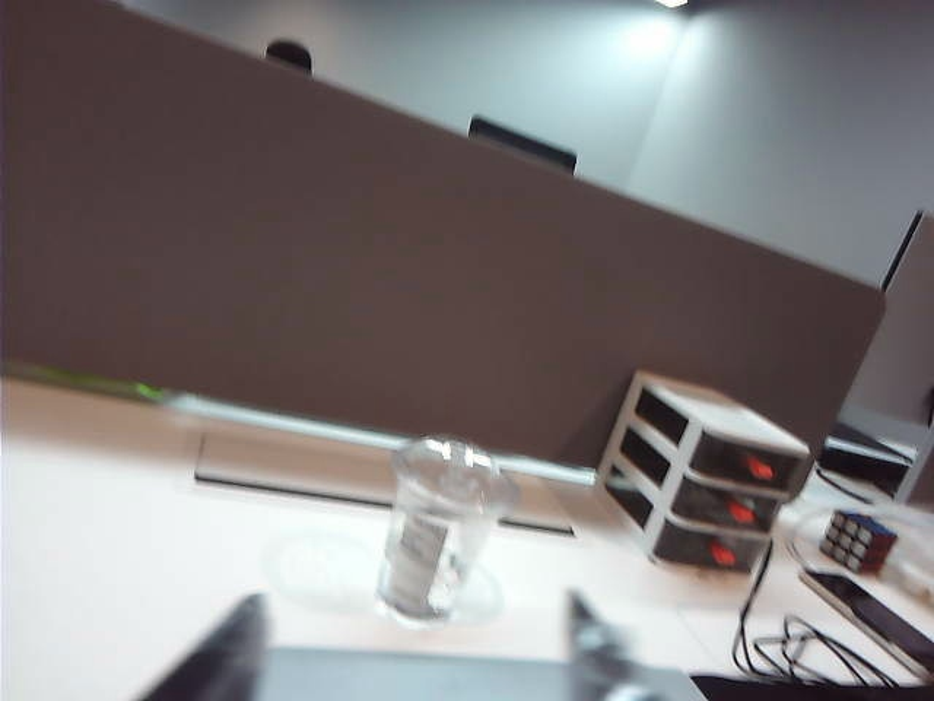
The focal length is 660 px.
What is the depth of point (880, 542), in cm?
83.7
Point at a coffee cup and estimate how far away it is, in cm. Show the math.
Position in the image: (434, 533)
Edges: (436, 619), (458, 439)
Span in the image = √((458 − 436)² + (619 − 439)²) = 181 px
Actual span ≈ 12.9 cm
Distance from the camera = focal length × actual span ÷ span in the image = 660 × 12.9 ÷ 181 = 47.0 cm
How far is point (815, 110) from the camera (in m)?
3.291
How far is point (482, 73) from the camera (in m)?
3.906
